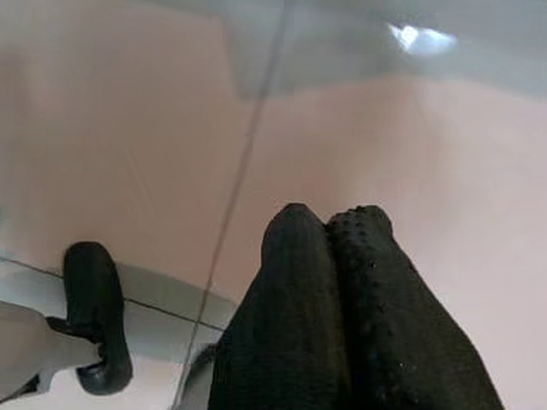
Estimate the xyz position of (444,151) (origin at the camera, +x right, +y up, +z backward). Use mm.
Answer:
(206, 65, -614)

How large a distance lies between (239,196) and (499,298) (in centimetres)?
33.9

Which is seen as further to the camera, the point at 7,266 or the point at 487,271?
the point at 7,266

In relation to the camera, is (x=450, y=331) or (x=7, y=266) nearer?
(x=450, y=331)

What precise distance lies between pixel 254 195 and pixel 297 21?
22.4 cm

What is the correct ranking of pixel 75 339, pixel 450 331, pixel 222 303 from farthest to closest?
1. pixel 222 303
2. pixel 75 339
3. pixel 450 331

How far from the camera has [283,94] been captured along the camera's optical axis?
2.105 feet

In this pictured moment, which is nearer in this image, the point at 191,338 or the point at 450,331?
the point at 450,331

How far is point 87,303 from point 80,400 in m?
0.14

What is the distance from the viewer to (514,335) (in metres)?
0.61

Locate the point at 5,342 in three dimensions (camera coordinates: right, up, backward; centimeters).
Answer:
(-21.7, -11.2, -42.9)

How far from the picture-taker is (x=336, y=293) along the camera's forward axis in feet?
0.23

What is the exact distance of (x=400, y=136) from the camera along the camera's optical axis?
24.43 inches

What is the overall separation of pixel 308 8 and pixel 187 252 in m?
0.34

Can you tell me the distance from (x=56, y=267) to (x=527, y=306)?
0.59 m

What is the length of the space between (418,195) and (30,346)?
0.44 metres

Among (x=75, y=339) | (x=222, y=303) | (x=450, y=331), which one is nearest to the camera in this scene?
(x=450, y=331)

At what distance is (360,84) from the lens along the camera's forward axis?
2.056 feet

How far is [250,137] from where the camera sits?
2.127ft

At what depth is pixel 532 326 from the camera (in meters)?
0.60

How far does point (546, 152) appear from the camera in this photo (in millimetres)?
599

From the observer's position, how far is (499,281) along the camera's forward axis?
0.61m

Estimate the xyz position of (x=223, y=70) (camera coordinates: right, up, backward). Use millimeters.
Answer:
(-63, 171, -655)
